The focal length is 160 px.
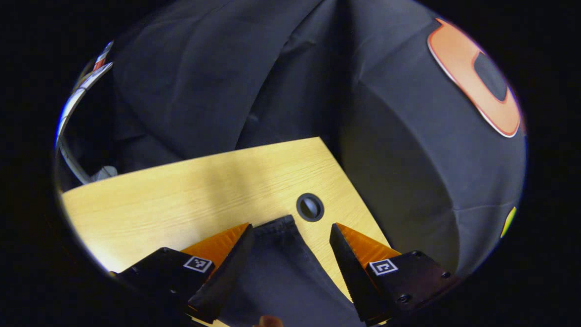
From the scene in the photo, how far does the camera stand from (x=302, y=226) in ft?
0.735

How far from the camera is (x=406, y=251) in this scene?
0.769 feet

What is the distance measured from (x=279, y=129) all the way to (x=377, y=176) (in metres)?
0.403

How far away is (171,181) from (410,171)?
0.360 metres

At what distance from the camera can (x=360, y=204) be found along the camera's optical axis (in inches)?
12.69

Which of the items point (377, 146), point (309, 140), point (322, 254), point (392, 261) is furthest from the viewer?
point (309, 140)

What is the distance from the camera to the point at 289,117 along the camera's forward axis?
51.6cm

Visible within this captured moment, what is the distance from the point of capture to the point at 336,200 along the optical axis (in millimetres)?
291

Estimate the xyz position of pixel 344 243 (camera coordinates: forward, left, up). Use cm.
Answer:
(10.0, -4.0, -6.9)

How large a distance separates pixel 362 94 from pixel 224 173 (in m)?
0.295

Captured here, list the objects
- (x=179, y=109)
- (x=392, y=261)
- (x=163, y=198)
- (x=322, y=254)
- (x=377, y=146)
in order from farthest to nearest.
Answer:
(x=179, y=109)
(x=377, y=146)
(x=322, y=254)
(x=163, y=198)
(x=392, y=261)

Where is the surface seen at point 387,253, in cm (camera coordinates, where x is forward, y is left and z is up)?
(7.5, -6.4, -6.8)

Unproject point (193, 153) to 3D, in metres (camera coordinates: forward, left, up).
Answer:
(0.612, 0.435, 0.050)

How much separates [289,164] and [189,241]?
213mm

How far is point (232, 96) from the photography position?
0.447m

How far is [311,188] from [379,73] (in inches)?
11.12

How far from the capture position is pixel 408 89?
0.185 meters

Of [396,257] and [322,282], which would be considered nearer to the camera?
[396,257]

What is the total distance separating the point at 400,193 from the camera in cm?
23.9

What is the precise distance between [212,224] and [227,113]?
1.517 ft

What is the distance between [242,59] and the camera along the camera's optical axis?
32.9 centimetres

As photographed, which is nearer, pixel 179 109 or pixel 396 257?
pixel 396 257

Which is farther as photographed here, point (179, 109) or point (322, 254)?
point (179, 109)
